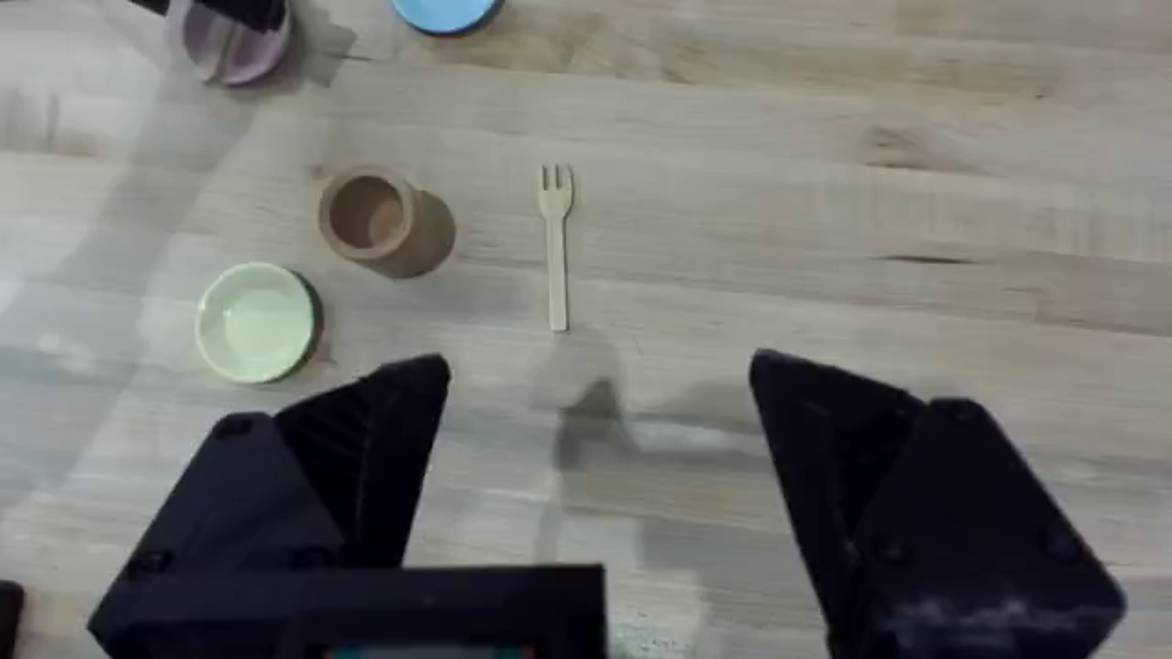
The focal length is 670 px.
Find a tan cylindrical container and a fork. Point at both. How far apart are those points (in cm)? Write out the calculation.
Tan cylindrical container: at (372, 209), depth: about 42.7 cm
Fork: at (555, 180), depth: about 44.1 cm
Offset in the image plane: about 11.8 cm
Depth offset = 44.1 - 42.7 = 1.4 cm
Total distance = sqrt(offset in the image plane^2 + depth offset^2) = sqrt(11.8^2 + 1.4^2) = 11.9 cm
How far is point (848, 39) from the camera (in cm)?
44.3
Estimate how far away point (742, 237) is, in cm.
43.2
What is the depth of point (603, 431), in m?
0.423
